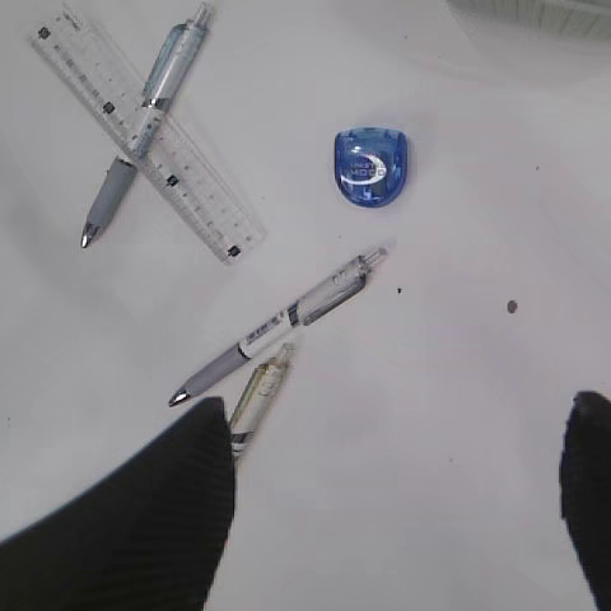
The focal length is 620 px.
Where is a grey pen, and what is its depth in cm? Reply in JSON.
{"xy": [348, 280], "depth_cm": 33.2}
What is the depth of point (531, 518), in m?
0.336
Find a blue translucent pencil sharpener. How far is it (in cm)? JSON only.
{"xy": [369, 153], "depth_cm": 31.4}
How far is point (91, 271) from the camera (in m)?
0.362
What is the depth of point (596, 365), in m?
0.324
